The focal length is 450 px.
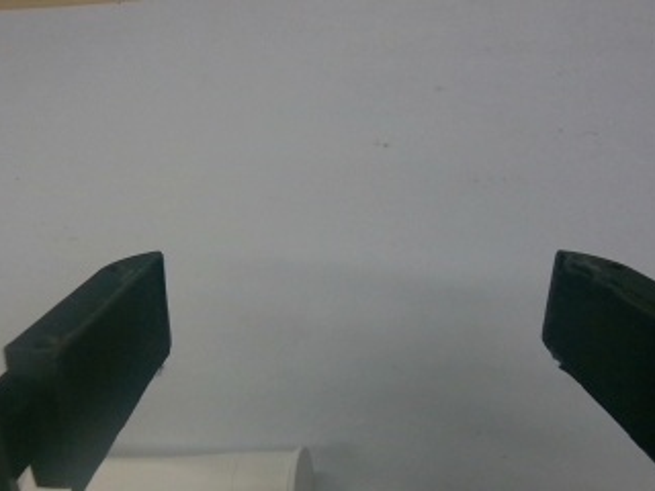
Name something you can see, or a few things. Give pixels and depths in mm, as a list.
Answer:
- small white tube (211, 467): 146 mm

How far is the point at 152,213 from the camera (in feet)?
0.75

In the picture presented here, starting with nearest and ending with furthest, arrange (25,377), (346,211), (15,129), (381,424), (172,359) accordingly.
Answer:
(25,377), (381,424), (172,359), (346,211), (15,129)

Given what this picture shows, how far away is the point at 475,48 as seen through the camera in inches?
10.34

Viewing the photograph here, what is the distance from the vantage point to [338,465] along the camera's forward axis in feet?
0.49

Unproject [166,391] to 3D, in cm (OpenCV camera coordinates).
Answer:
(-6.3, 5.8, 17.2)

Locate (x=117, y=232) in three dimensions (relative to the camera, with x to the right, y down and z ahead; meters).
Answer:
(-0.109, -0.007, 0.226)

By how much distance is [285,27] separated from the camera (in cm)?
31.0

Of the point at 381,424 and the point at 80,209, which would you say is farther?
the point at 80,209

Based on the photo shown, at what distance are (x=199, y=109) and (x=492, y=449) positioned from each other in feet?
0.78

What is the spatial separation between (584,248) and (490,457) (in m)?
0.09

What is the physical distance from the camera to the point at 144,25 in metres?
0.35

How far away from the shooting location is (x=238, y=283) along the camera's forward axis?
19.6cm

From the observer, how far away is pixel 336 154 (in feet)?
0.76

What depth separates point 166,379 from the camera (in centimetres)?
17.5

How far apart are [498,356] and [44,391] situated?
0.473ft

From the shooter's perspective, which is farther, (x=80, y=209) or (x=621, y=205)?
(x=80, y=209)

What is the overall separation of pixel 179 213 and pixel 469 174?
5.70 inches
